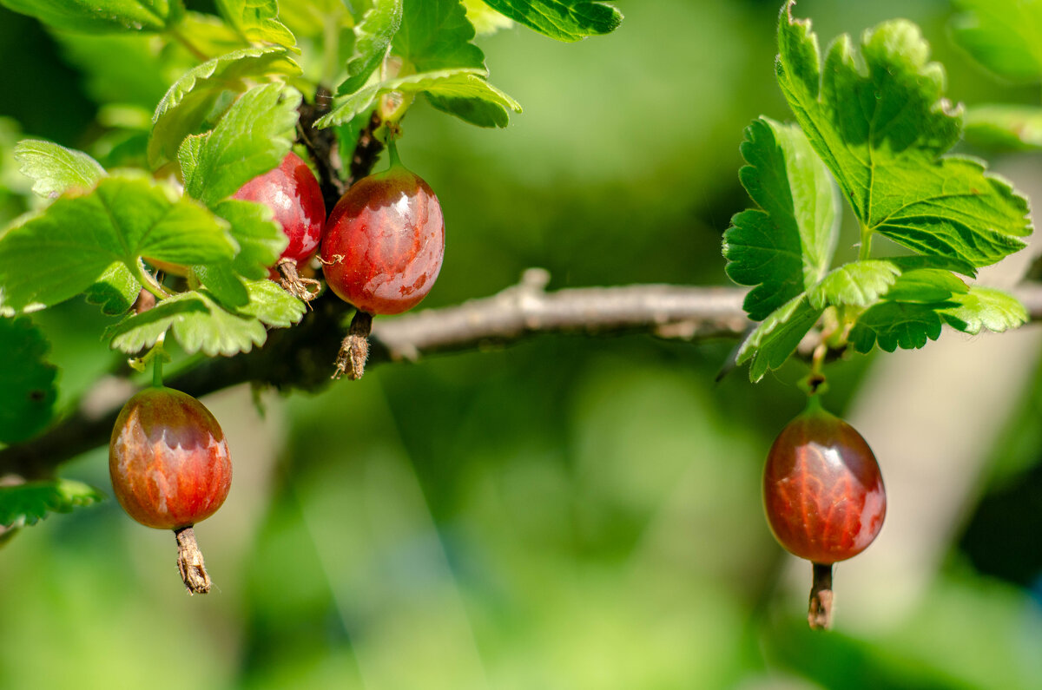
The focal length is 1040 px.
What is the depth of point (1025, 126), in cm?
18.1
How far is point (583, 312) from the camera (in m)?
0.180
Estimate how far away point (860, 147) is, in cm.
11.8
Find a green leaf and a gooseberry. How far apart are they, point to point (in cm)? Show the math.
Green leaf: at (781, 218), depth ~ 13.3 cm
Gooseberry: at (822, 496), depth ~ 13.0 cm
Difference across the image ~ 3.5 cm
Depth difference = 13.3 - 13.0 = 0.3 cm
Distance = sqrt(difference across the image**2 + depth difference**2) = sqrt(3.5**2 + 0.3**2) = 3.5 cm
